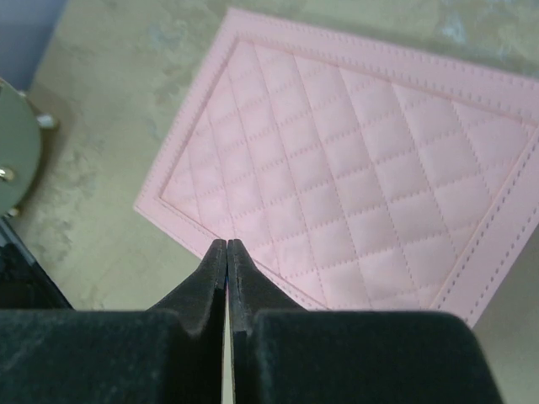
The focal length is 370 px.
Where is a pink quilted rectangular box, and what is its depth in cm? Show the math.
Pixel: (374, 156)
Opposite edges: (170, 132), (537, 222)
Span in the image = sqrt((537 - 170)^2 + (222 - 132)^2) = 378 px
Physical span: about 22.9 cm
Depth = focal length * physical span / span in the image = 370 * 22.9 / 378 = 22.4 cm
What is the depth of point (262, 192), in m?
0.24
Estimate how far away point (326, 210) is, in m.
0.22
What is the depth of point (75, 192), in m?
0.51
